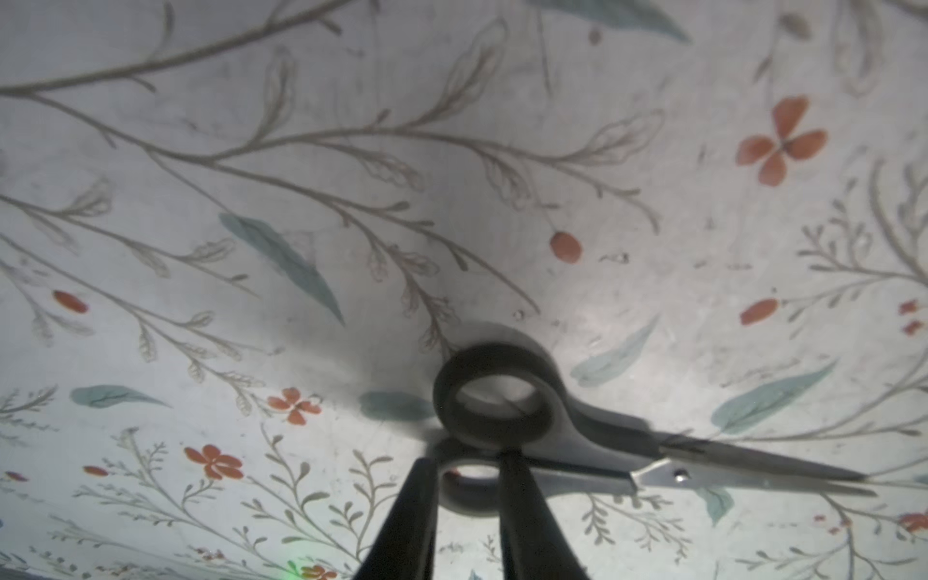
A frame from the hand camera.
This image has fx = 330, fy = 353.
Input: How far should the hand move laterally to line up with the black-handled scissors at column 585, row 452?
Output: right: 4 centimetres
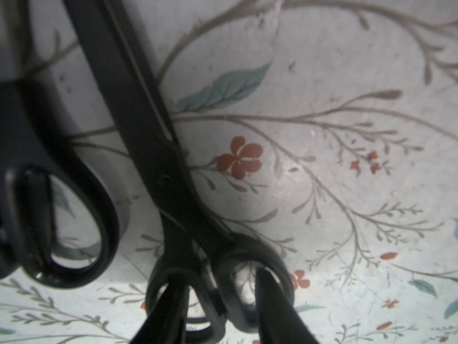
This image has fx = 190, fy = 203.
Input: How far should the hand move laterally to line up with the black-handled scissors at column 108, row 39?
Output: left: 3 centimetres
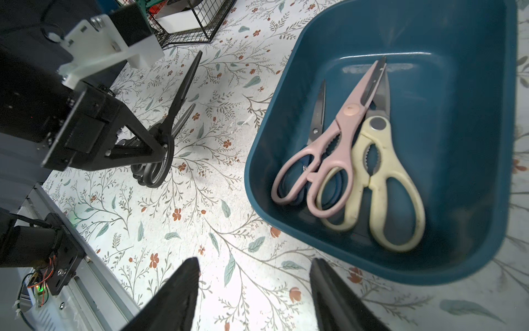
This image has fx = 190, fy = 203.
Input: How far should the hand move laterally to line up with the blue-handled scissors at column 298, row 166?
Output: right: 5 centimetres
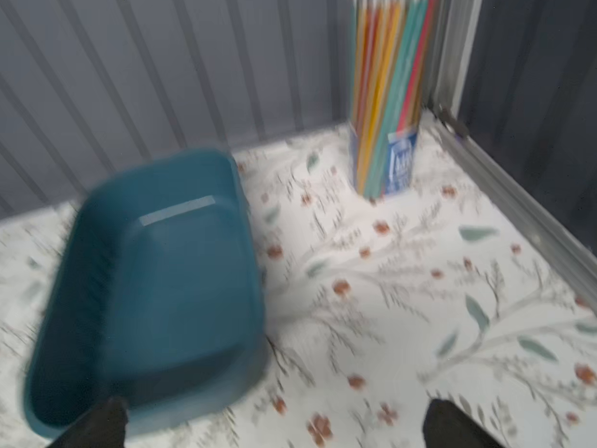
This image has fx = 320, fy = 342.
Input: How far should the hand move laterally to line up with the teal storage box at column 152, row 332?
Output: left: 12 centimetres
